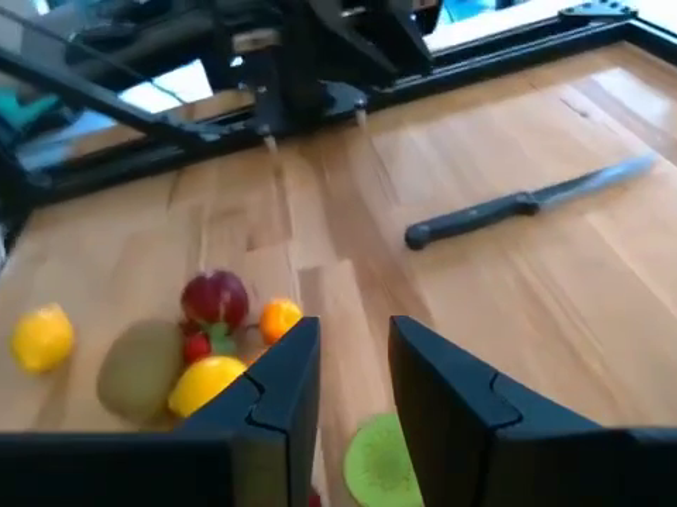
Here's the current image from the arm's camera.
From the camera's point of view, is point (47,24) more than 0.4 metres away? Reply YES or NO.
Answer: YES
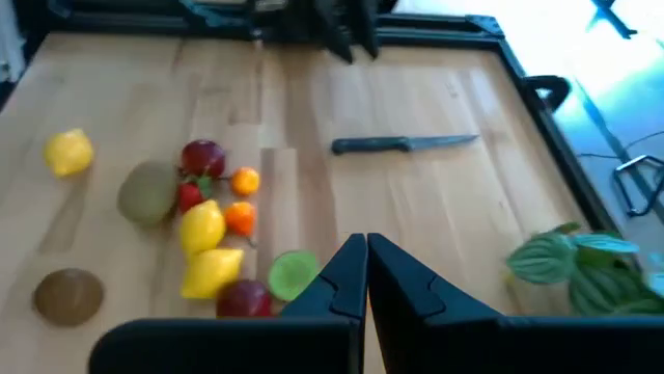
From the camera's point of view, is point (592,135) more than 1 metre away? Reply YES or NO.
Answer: YES
